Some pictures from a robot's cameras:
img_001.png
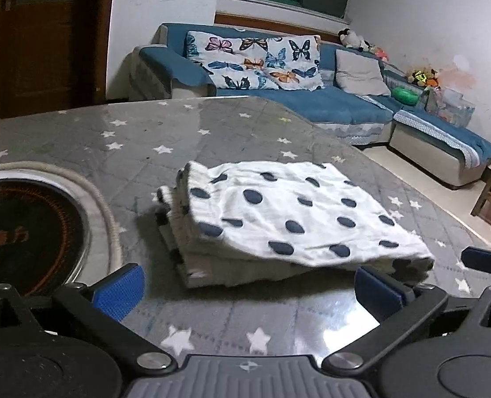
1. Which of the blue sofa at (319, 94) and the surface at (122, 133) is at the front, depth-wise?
The surface at (122, 133)
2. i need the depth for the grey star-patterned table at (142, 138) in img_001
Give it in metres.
0.470m
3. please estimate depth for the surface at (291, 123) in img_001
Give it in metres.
0.639m
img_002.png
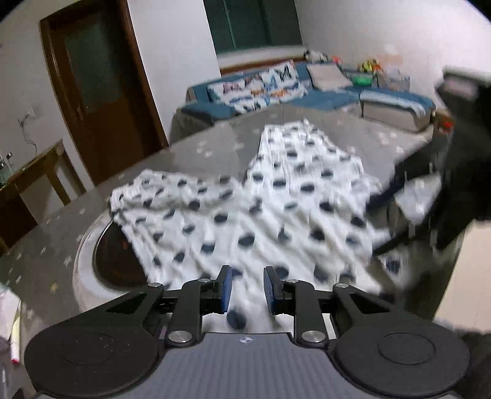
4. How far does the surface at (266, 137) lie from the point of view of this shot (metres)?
0.510m
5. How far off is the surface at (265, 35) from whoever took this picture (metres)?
2.706m
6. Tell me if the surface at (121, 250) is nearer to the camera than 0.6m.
Yep
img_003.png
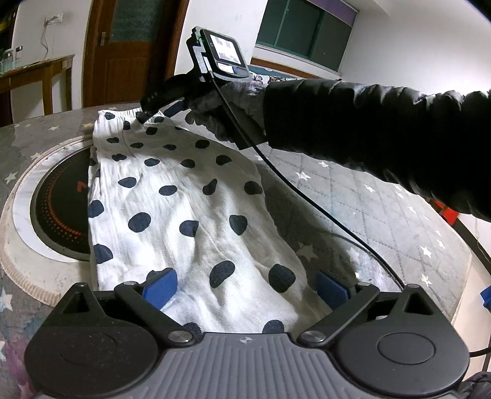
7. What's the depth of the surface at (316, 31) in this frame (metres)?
2.508m
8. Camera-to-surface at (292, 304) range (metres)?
0.155m
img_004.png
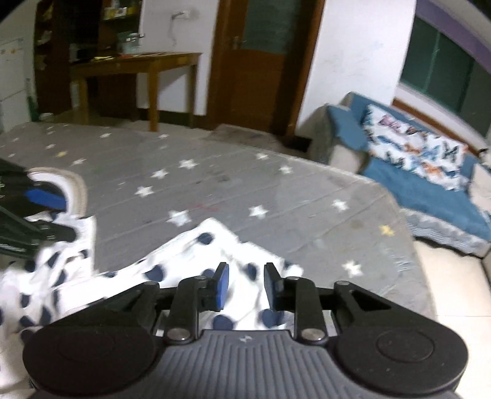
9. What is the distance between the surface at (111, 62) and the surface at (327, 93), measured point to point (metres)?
1.709m
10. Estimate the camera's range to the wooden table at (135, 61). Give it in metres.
1.090m
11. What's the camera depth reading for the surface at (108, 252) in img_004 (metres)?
0.207m
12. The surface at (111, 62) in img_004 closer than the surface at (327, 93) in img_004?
Yep
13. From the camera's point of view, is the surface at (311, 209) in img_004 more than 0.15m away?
Yep
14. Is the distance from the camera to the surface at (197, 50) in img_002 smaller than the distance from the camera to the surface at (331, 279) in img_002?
Nope
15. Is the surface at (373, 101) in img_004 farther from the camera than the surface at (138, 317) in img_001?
Yep
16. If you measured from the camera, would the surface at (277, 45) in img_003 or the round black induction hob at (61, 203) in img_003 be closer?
The round black induction hob at (61, 203) in img_003
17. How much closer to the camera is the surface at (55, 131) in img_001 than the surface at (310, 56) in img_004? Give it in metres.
1.039m
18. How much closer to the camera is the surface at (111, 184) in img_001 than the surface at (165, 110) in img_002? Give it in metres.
1.637m
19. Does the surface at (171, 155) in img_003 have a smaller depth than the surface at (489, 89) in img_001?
Yep
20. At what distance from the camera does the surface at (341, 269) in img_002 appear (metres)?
0.205m
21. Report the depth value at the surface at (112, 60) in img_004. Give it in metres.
1.086m
